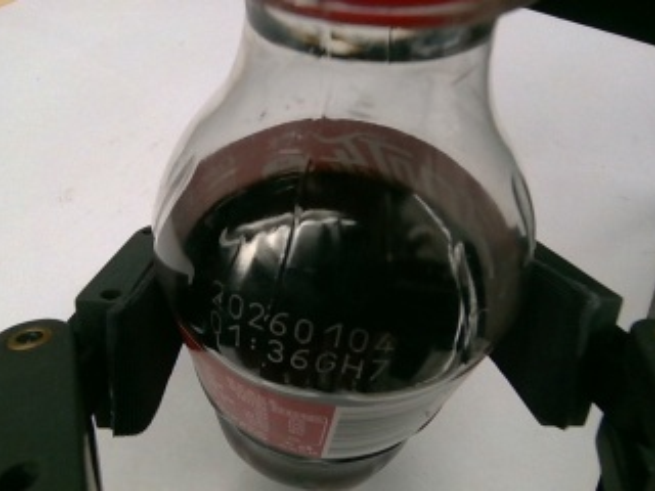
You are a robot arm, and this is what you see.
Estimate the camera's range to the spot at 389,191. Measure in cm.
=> 6.8 centimetres
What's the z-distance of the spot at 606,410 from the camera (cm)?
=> 7.7 centimetres
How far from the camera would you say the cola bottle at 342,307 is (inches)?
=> 2.7 inches
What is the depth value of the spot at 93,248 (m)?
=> 0.217 metres
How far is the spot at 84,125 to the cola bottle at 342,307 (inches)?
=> 10.6 inches
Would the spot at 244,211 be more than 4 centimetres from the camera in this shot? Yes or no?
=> yes
